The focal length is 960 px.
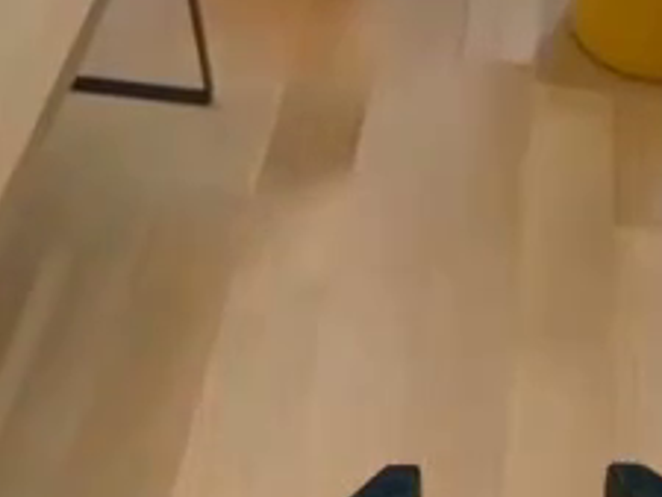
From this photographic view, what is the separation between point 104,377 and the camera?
44.1cm

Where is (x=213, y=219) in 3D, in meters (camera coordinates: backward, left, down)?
(-0.497, 0.058, -0.014)

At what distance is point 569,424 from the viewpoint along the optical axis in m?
0.419

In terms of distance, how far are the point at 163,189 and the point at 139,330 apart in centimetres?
8.7

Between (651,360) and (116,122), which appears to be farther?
(116,122)

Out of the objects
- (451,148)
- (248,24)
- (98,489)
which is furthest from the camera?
(248,24)

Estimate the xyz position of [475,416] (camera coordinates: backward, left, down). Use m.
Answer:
(-0.423, -0.066, 0.076)

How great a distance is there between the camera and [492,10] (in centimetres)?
59.6

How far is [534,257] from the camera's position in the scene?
47.8 centimetres

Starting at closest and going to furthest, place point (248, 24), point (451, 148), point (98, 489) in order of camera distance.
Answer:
1. point (98, 489)
2. point (451, 148)
3. point (248, 24)

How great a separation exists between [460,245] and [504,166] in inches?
2.44

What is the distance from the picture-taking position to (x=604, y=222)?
1.611ft

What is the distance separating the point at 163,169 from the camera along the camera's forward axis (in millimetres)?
519

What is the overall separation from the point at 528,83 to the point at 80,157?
0.830 ft

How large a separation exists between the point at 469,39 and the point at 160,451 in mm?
312

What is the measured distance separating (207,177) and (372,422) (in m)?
0.168

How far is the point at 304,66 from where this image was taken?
566 millimetres

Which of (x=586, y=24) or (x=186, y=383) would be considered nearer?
(x=186, y=383)

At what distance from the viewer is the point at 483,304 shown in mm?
461

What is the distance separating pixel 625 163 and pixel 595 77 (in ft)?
0.223

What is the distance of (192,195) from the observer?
0.507 metres

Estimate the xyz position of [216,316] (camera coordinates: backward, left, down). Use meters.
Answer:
(-0.460, 0.053, 0.033)

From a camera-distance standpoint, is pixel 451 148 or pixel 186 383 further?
pixel 451 148
